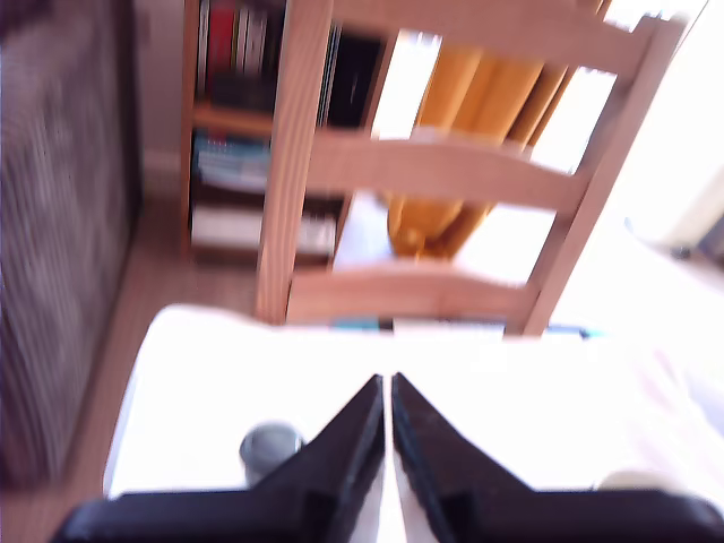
Guess how far the grey coffee capsule seen at (269,449) is from the lens.
A) 46.1 cm
B) 29.7 cm
C) 71.5 cm
D) 19.1 cm
B
Say the depth of the surface at (515,526).
A) 2.8 cm
B) 18.9 cm
C) 5.2 cm
D) 10.0 cm
C
i need the depth for the surface at (322,408)
A) 59.4 cm
B) 24.0 cm
C) 15.2 cm
D) 37.7 cm
D
Checking: how far is the surface at (303,464) from my camera right now?
A) 12.3 cm
B) 17.4 cm
C) 8.7 cm
C
Is the surface at (510,487) more than 5 cm from where the picture was taken?
A) No
B) Yes
B
